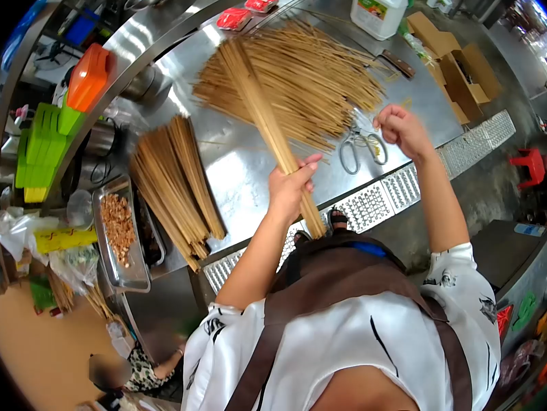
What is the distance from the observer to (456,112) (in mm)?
795

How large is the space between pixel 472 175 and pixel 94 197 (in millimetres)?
2429

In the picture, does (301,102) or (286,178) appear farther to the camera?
(301,102)

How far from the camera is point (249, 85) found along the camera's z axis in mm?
303

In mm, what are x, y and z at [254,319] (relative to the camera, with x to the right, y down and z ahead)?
(-26, 146, 242)

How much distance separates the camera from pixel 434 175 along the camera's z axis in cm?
29.2

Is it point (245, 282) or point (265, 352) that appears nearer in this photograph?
point (265, 352)

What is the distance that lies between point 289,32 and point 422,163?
0.554 metres

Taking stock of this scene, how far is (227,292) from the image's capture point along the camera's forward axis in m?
0.342

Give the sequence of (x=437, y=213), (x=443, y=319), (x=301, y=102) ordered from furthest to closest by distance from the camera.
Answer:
(x=301, y=102) > (x=437, y=213) > (x=443, y=319)

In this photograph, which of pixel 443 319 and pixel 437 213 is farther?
pixel 437 213

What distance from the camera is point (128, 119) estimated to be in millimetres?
681

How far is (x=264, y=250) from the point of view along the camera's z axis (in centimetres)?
34.5

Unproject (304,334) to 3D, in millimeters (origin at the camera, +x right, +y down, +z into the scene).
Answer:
(32, 141, 198)

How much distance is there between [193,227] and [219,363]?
0.415 m

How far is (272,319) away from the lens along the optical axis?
0.219m

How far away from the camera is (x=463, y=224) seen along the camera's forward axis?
26.8cm

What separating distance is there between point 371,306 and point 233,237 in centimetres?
43.3

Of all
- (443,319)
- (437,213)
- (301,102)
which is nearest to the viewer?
(443,319)

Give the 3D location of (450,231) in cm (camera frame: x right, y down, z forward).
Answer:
(31.8, 4.8, 28.1)

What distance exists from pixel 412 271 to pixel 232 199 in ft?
4.354

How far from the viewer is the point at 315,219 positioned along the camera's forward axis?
37.2 centimetres

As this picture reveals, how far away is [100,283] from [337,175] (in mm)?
1138
